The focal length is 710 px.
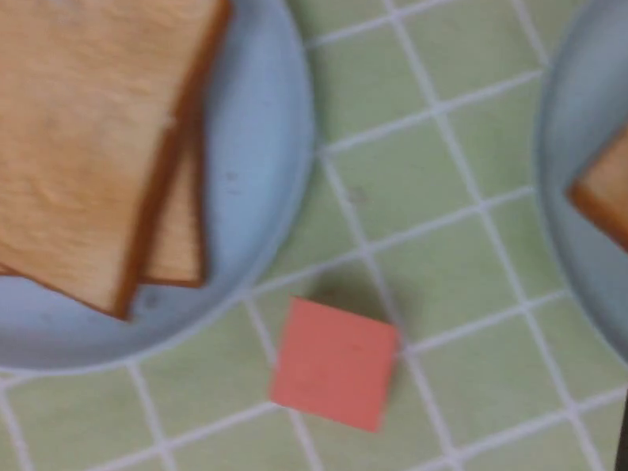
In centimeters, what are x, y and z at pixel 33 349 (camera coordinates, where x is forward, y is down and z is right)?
(26.3, 4.0, -9.7)

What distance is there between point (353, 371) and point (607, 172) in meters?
0.11

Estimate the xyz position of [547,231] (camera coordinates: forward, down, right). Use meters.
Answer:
(0.252, -0.002, 0.085)

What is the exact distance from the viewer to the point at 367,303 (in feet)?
0.88

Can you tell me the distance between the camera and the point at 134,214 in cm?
25.0

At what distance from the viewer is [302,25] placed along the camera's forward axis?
292 millimetres

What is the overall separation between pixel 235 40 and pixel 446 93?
83mm

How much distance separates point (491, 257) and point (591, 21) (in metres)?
0.10

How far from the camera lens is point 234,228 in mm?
266

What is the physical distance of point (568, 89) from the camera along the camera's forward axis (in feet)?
0.89

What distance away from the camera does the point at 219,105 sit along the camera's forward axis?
27.5 cm

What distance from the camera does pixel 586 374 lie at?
0.26 m

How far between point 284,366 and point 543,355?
3.89 inches

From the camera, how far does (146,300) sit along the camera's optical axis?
266 millimetres

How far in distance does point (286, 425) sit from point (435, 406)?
55mm

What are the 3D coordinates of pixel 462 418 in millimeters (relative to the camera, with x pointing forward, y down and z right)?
(258, 67, 54)

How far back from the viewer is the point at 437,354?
10.35 inches

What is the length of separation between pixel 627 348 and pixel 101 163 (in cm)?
19.6
